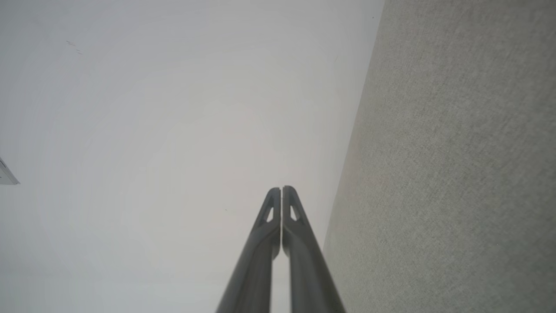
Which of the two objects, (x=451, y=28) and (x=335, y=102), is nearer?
(x=451, y=28)

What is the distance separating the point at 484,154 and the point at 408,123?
90 millimetres

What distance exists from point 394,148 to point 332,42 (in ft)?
1.19

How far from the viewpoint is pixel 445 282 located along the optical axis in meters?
0.17

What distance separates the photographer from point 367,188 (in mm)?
312

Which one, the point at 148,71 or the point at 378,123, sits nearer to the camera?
the point at 378,123

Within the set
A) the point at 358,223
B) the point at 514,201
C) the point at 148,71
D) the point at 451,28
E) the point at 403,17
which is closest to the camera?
the point at 514,201

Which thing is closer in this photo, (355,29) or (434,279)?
(434,279)

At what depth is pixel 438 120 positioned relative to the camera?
0.580ft

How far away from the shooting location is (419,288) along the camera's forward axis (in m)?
0.20

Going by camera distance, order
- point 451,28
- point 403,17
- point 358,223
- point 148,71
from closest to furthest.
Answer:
point 451,28 → point 403,17 → point 358,223 → point 148,71

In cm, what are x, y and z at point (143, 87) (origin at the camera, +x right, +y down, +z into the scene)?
(-31.4, -16.3, 49.1)

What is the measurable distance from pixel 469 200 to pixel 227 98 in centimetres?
48.9

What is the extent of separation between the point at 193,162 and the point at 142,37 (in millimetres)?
314

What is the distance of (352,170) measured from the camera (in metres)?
0.39

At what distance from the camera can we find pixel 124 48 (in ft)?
1.49

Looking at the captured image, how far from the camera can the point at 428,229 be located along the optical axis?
185mm

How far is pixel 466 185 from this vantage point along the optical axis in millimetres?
148

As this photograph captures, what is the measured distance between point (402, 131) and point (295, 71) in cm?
34.5

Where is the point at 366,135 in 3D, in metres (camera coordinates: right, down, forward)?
(0.138, -0.032, 0.328)

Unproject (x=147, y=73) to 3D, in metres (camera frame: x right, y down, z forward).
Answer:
(-0.297, -0.190, 0.479)

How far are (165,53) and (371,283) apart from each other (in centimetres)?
58.5

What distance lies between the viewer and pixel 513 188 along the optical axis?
11.7cm
